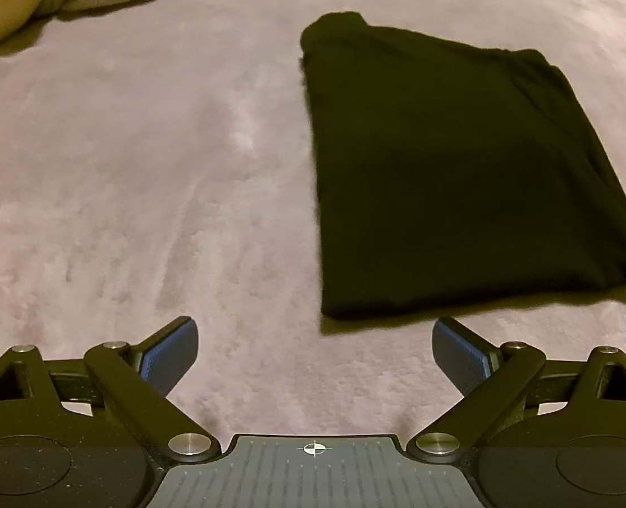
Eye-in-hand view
The spot at pixel column 624, row 97 appears at a camera distance of 33.7 centimeters.
Between the spot at pixel column 227, row 158 and the spot at pixel column 219, row 79, the one that lies farther from the camera is the spot at pixel column 219, row 79.
The image puts the spot at pixel column 170, row 285 at a depth of 24.7 centimeters.
